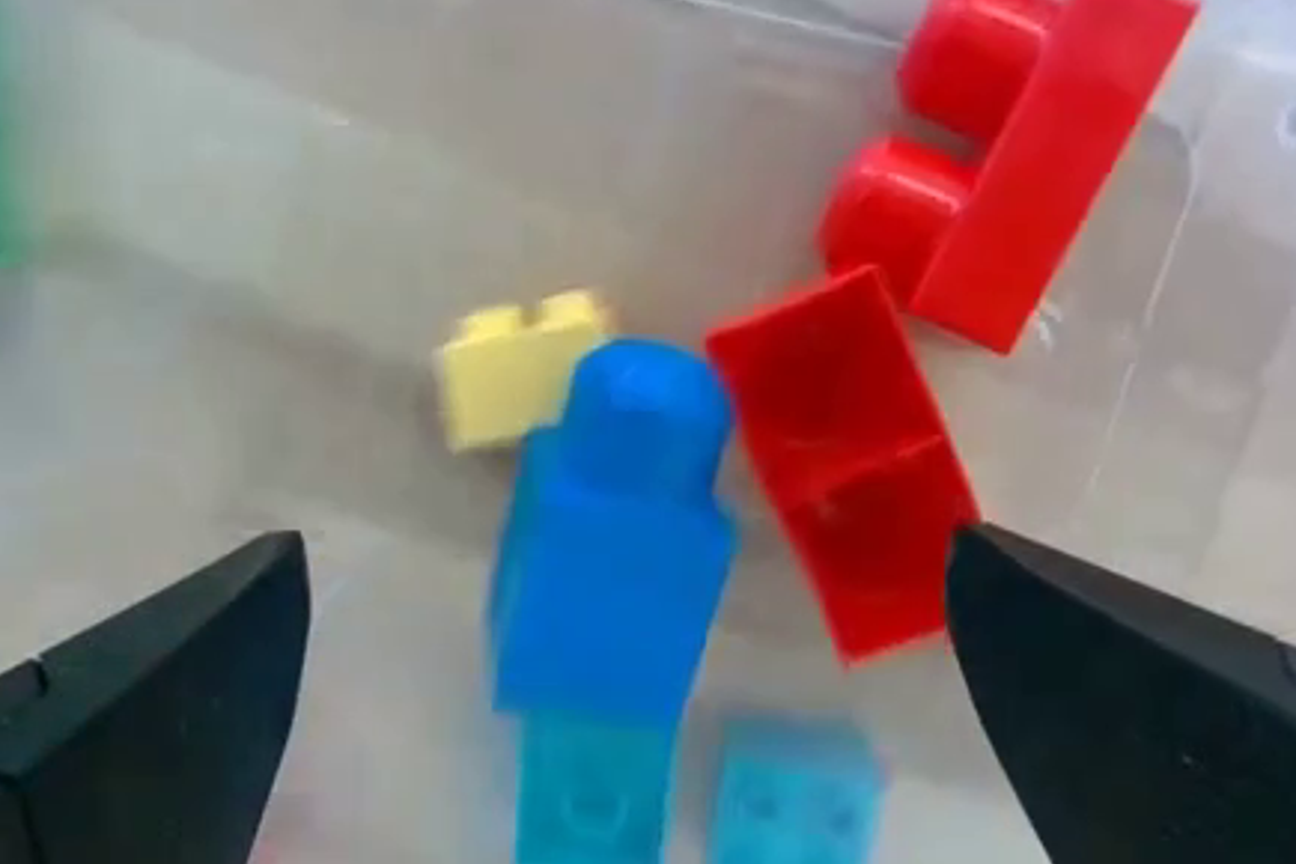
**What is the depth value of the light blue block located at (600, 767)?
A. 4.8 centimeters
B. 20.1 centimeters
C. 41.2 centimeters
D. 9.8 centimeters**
B

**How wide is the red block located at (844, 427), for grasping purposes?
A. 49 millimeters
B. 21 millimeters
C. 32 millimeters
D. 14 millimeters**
C

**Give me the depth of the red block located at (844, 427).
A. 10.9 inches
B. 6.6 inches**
B

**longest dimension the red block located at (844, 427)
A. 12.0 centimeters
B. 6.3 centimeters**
B

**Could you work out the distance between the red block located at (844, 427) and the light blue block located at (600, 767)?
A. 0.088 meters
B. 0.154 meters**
A

